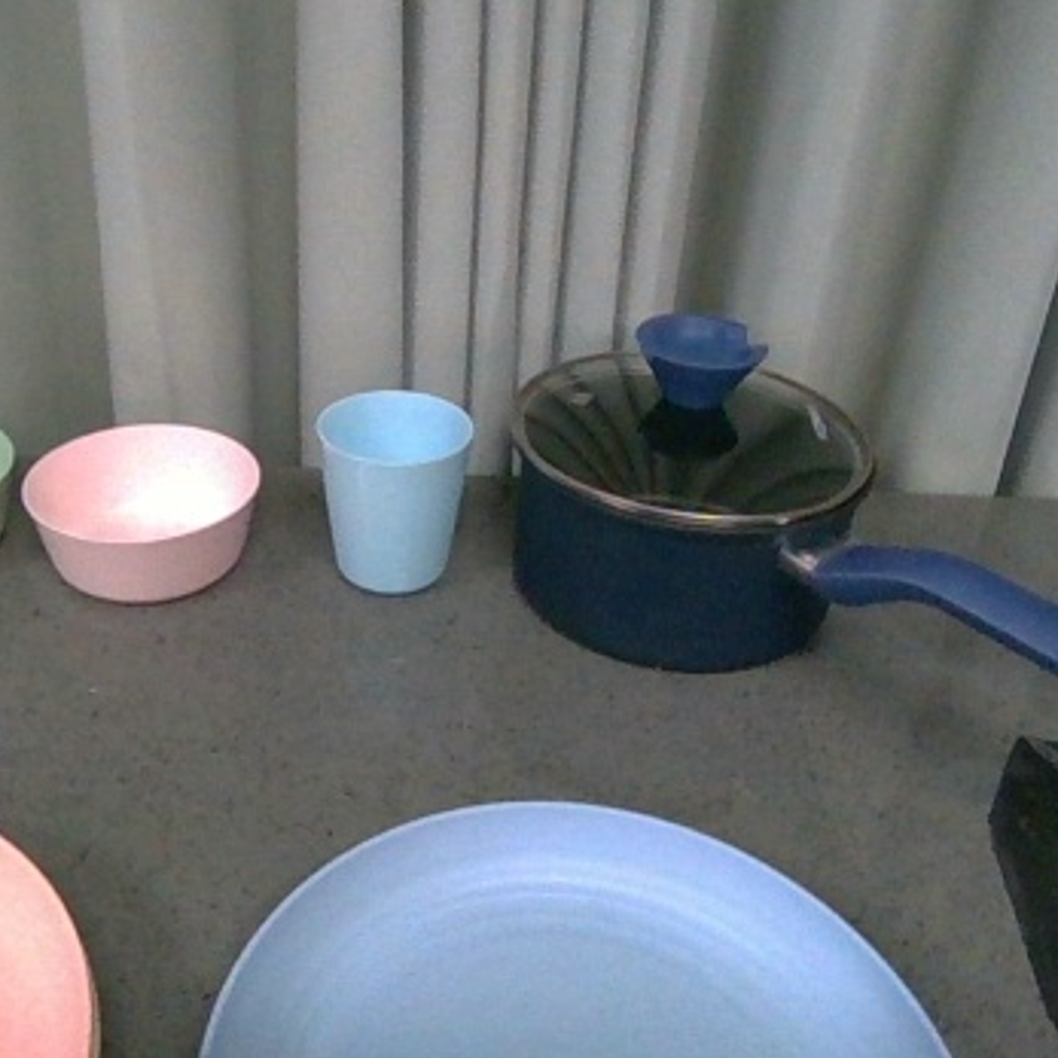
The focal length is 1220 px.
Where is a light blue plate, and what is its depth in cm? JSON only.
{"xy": [596, 1038], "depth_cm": 38.3}
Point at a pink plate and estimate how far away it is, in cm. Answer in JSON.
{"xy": [62, 1016], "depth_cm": 35.9}
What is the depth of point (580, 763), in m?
0.50
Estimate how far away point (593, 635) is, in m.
0.56
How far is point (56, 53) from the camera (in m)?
0.62
